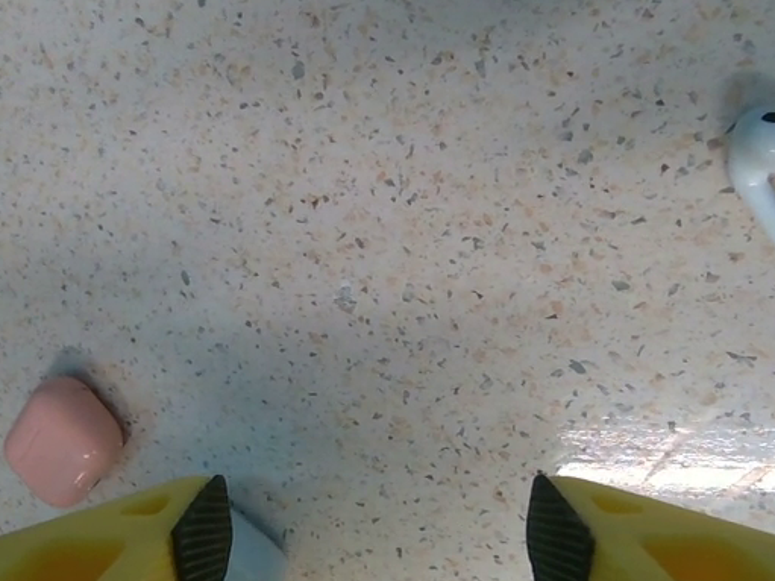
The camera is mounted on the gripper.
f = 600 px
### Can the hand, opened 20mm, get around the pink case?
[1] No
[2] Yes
1

